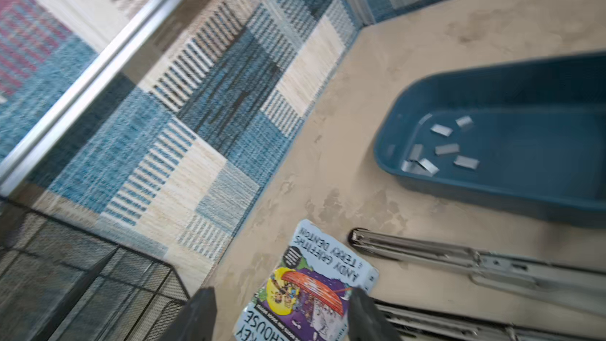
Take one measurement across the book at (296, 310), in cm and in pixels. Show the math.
Actual span ~ 13.2 cm
Opposite edges: (261, 288), (342, 340)
Apparent span = sqrt((342 - 261)**2 + (340 - 288)**2) = 96 px
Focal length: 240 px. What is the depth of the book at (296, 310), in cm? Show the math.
Distance from the camera = focal length * actual span / apparent span = 240 * 13.2 / 96 = 33.0 cm
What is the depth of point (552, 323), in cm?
21.1
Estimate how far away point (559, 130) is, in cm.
27.9
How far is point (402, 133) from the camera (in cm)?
38.7
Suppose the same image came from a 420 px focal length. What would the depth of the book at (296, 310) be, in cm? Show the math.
Distance from the camera = focal length * actual span / apparent span = 420 * 13.2 / 96 = 57.8 cm
